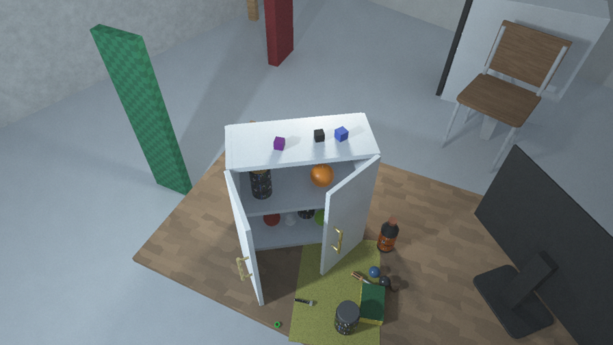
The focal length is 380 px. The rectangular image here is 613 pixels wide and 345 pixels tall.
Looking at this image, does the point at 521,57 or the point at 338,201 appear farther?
the point at 521,57

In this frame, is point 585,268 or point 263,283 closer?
point 585,268

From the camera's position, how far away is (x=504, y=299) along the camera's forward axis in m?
1.242

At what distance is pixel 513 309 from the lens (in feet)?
4.025

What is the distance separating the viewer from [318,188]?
1.264 meters

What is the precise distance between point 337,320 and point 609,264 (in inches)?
27.43

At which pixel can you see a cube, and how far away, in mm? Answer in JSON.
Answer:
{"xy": [341, 133], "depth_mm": 1086}

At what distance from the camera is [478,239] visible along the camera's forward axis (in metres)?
1.410

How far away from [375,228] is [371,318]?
1.201 feet

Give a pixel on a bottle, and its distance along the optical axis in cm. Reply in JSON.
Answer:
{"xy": [388, 235], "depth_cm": 128.4}

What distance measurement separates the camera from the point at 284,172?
1.310 metres

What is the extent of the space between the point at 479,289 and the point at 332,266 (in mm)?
497

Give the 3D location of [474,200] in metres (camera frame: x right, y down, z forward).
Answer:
(0.678, 0.112, 1.534)

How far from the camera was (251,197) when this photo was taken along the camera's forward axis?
1.237m

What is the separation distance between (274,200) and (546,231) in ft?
2.582

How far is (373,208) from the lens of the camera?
1.501 meters

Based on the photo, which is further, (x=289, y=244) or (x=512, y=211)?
(x=289, y=244)

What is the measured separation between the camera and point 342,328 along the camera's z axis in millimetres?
1132

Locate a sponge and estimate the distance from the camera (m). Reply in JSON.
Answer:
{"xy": [372, 304], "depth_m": 1.199}

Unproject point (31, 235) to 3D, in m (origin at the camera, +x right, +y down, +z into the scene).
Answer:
(-1.682, 0.383, 2.326)
